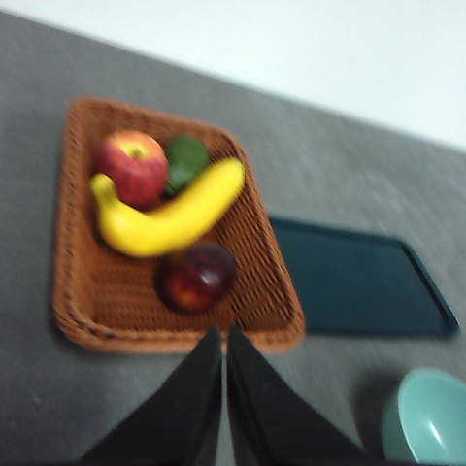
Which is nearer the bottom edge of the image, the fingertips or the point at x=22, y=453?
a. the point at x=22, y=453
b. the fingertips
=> a.
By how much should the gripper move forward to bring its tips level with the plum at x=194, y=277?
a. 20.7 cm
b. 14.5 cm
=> a.
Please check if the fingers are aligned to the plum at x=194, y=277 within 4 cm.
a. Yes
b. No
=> b.
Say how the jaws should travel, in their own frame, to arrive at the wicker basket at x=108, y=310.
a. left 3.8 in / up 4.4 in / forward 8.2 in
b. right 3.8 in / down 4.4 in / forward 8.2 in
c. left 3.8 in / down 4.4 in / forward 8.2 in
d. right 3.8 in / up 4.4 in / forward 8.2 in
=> c.
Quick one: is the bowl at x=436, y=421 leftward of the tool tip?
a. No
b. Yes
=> a.
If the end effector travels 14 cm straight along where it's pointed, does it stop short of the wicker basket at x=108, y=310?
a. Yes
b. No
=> a.
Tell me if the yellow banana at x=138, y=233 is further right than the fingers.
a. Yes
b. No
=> b.
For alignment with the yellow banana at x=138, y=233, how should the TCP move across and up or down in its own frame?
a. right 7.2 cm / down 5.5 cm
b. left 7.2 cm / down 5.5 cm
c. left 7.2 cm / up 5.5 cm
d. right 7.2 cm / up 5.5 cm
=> b.
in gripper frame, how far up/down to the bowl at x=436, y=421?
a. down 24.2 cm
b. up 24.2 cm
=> a.
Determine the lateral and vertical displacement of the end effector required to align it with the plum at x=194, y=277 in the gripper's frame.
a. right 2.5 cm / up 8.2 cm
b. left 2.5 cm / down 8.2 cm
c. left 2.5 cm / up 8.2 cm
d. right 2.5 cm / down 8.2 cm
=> b.
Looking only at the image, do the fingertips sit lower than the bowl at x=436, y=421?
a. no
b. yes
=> a.
